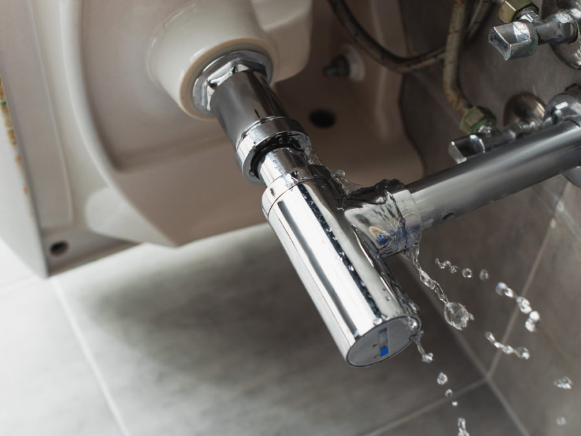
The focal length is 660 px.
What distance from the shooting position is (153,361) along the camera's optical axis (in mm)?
816

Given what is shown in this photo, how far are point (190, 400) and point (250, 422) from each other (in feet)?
0.25

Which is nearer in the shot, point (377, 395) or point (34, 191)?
point (34, 191)

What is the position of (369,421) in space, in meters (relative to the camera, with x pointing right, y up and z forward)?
(0.09, -0.24, 0.77)

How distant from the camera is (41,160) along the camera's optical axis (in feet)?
1.94

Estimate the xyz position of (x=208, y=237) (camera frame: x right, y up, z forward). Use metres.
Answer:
(-0.09, -0.02, 0.71)

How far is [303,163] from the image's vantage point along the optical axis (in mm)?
440

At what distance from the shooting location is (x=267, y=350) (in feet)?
2.70

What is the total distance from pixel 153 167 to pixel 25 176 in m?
0.11

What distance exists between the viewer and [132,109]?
1.86 ft

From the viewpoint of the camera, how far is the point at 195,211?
68 cm

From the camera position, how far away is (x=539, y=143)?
0.45m

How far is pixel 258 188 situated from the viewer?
0.69 meters

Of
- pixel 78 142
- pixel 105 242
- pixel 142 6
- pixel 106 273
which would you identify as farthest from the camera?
pixel 106 273

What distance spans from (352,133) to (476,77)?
0.59 ft

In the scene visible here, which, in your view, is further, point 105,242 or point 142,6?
point 105,242

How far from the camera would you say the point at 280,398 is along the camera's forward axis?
79cm

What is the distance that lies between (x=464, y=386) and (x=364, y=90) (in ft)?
1.23

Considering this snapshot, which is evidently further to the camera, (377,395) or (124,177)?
(377,395)

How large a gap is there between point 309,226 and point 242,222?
301mm

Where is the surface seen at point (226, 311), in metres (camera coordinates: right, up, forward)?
(-0.08, -0.12, 0.86)

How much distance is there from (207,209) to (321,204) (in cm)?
29

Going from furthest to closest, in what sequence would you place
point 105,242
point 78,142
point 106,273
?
1. point 106,273
2. point 105,242
3. point 78,142
